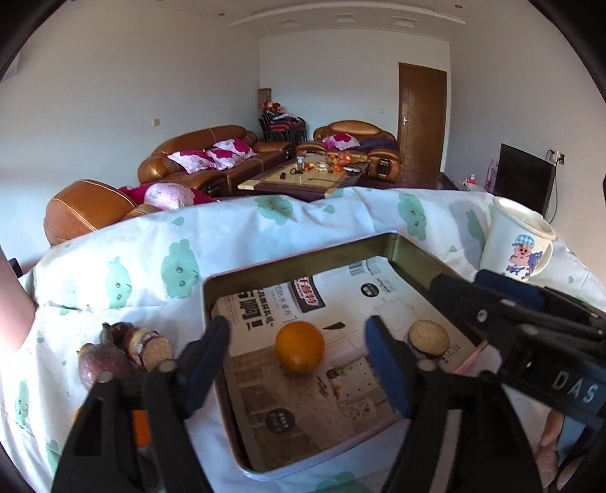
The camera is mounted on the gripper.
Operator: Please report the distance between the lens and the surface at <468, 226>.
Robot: Around 0.267 m
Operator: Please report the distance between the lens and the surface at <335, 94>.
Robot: Around 3.369 m
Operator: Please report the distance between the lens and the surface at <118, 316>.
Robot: Around 0.193 m
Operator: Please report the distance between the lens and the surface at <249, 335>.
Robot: Around 0.183 m
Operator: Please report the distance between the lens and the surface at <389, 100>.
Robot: Around 3.162 m
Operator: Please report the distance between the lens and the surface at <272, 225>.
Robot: Around 0.241 m
